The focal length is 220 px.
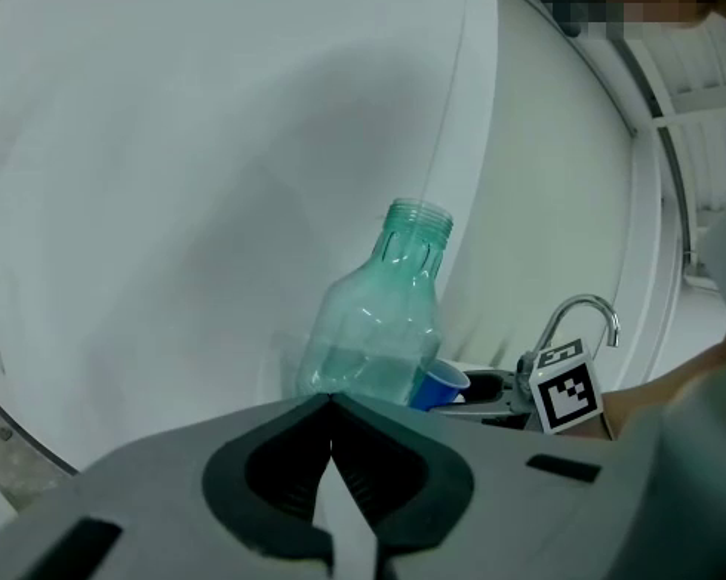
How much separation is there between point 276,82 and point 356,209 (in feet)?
0.758

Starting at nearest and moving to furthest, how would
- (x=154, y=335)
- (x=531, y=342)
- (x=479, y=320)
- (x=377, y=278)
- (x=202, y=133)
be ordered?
(x=377, y=278) → (x=202, y=133) → (x=154, y=335) → (x=479, y=320) → (x=531, y=342)

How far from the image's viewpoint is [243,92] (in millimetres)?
229

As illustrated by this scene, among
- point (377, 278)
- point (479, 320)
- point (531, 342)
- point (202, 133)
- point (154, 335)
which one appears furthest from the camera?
point (531, 342)

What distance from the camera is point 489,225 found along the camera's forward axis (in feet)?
1.758

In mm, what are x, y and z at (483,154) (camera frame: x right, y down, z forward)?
(220, -236, 345)

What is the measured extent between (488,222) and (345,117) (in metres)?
0.433

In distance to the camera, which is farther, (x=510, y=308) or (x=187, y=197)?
(x=510, y=308)

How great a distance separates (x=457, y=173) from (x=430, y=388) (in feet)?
1.074

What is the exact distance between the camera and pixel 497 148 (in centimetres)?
50.6

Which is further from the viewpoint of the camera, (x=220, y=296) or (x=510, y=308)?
(x=510, y=308)

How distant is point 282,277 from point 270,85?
291 mm

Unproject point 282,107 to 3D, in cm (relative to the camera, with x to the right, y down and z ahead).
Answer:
(-10.6, -26.3, 25.0)

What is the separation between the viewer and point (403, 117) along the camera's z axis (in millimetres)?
297

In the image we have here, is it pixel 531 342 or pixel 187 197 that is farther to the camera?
pixel 531 342

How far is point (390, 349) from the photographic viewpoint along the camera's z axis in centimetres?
19.6

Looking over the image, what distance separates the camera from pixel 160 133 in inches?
8.10

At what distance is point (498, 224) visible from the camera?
1.784ft

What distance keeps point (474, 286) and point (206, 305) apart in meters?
0.583

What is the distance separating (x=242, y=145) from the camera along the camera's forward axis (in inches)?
9.75

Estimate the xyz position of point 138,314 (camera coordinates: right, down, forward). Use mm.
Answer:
(-352, 42, 249)

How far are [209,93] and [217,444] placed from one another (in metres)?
0.415

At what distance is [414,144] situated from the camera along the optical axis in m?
0.309
